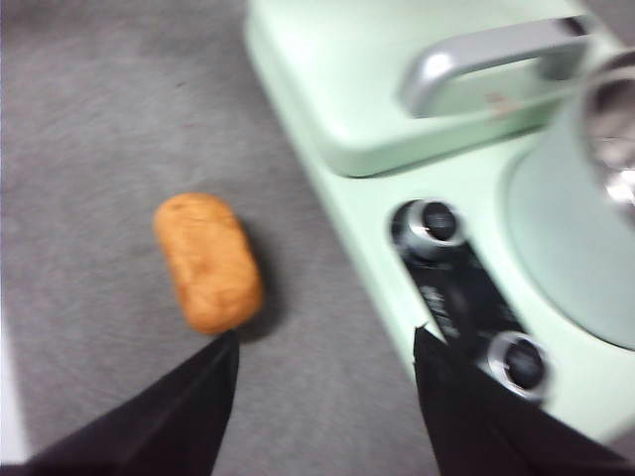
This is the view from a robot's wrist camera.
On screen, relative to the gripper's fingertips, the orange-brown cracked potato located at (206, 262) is higher.
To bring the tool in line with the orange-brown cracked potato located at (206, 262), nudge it left.
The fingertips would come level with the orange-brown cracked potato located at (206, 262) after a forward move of 13.1 cm.
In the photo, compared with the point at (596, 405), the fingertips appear higher.
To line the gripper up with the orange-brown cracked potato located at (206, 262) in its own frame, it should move 6.9 cm left and 3.5 cm down.
